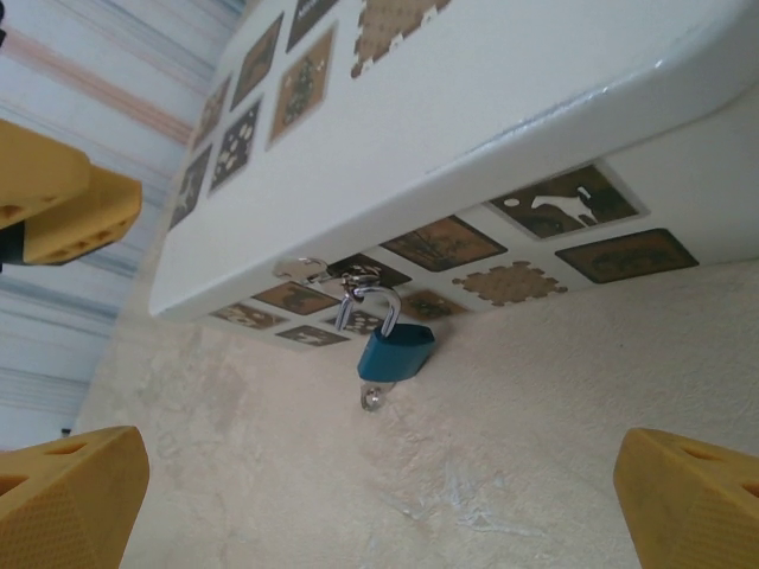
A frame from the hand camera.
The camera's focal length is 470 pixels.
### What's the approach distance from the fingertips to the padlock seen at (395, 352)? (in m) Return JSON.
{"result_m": 0.079}

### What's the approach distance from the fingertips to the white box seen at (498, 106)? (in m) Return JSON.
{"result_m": 0.024}

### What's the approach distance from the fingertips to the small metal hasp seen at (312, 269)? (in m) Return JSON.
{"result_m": 0.063}

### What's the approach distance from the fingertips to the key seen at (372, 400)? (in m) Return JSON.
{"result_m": 0.095}

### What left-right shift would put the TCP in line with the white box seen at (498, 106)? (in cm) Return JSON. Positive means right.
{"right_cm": 2.2}

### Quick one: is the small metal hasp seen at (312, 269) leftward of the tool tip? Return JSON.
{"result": true}

